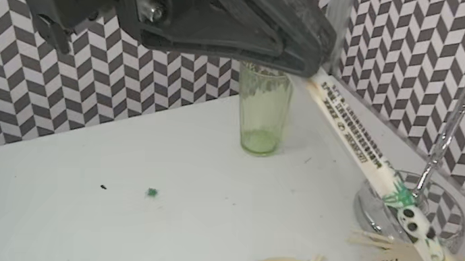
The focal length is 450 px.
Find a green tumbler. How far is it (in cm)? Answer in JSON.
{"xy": [266, 114], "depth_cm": 65.0}
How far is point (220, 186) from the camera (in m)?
0.656
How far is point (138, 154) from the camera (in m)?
0.687
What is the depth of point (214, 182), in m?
0.661
